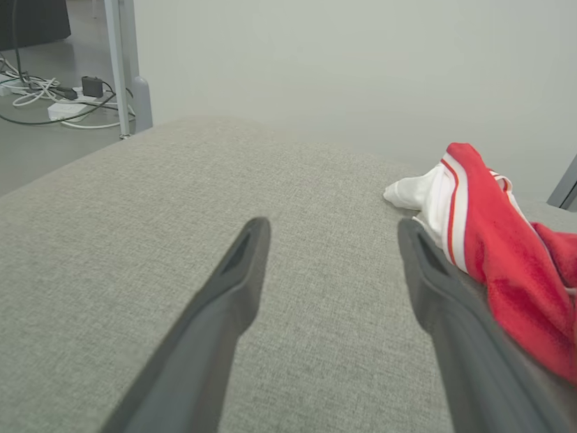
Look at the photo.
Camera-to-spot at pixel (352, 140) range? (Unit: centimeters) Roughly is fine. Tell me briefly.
Its depth is about 74 cm.
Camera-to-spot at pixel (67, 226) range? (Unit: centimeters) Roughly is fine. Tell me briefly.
Its depth is about 26 cm.
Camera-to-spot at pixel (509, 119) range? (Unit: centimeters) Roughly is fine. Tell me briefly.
Its depth is about 58 cm.
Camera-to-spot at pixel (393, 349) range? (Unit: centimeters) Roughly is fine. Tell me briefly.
Its depth is about 19 cm.
